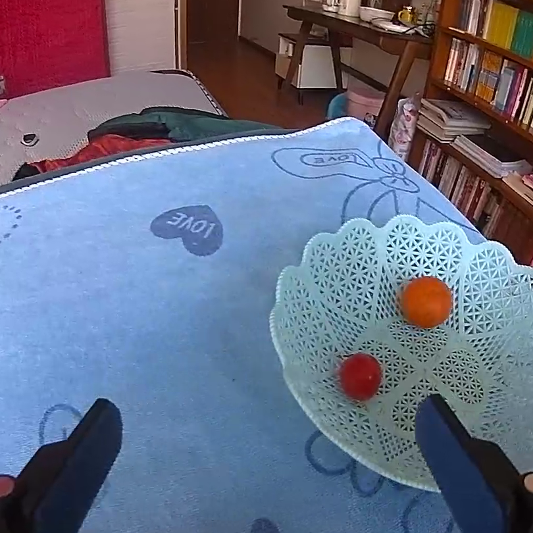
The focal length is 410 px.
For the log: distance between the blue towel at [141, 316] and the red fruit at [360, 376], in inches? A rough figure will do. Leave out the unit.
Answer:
6
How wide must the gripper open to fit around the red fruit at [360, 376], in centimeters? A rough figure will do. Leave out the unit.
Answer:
3
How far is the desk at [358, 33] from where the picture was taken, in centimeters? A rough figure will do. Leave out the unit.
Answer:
159
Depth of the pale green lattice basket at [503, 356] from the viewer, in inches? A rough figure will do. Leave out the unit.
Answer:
10
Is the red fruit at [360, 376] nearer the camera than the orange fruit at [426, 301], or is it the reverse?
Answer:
red fruit
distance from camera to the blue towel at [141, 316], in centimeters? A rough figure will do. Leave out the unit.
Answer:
29
